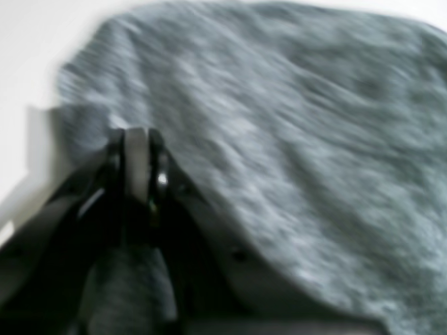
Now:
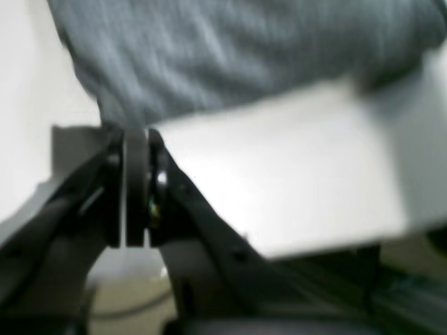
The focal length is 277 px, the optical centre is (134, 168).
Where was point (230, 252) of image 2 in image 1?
on the gripper
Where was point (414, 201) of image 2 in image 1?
out of view
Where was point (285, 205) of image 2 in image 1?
out of view
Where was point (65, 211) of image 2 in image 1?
on the gripper
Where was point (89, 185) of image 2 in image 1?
on the gripper
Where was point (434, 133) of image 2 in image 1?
out of view
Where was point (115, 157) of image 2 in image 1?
on the gripper
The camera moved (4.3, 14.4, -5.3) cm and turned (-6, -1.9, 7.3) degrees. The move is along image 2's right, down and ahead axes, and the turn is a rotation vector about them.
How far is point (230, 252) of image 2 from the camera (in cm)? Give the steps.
In image 1: it moves with the camera, so can't triangulate
Depth ≈ 6.3 cm
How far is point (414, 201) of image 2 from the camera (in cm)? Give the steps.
In image 1: out of view, so can't triangulate
Depth ≈ 16.1 cm
